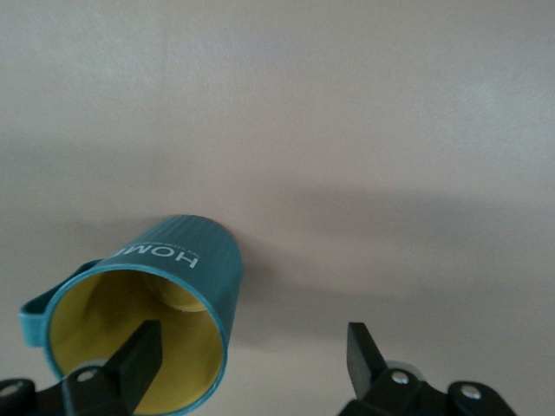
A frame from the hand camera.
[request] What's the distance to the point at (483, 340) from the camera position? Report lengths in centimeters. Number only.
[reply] 25.4
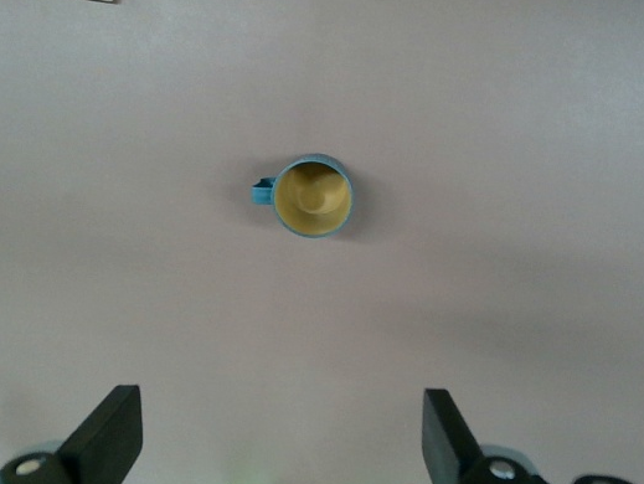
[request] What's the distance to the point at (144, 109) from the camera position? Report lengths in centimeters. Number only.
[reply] 56.6
